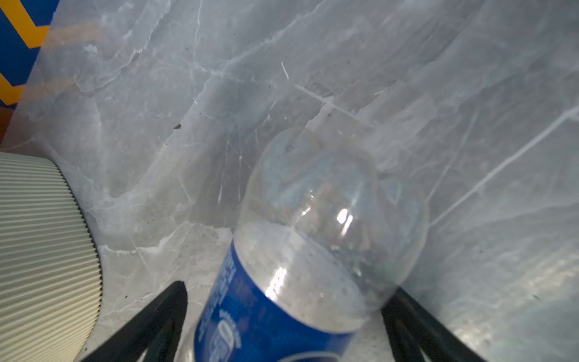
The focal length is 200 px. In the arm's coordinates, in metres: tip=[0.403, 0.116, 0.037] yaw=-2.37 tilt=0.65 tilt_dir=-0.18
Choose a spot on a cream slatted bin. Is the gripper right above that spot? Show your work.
Cream slatted bin: pixel (49, 259)
Where the gripper would land: (280, 291)
Gap right in the picture ≈ -0.189 m
Gap up in the picture ≈ -0.007 m (measured in the arm's xy plane; from this camera angle, the point appears above the landing spot)
Picture right, in the arm's axes = (cos(yaw), sin(yaw)) = (cos(-2.37), sin(-2.37)) = (-0.717, -0.697)
Picture up, in the arm's axes = (-sin(yaw), cos(yaw)) = (0.697, -0.717)
Move = gap right × picture right + gap up × picture up = -0.189 × (-0.717, -0.697) + (-0.007) × (0.697, -0.717) = (0.131, 0.137) m
New position = tip + move = (0.403, 0.116) + (0.131, 0.137) = (0.534, 0.253) m
Length of the move = √(0.131² + 0.137²) = 0.190 m
Lined up (within 0.02 m)? 0.190 ≥ 0.02, so no
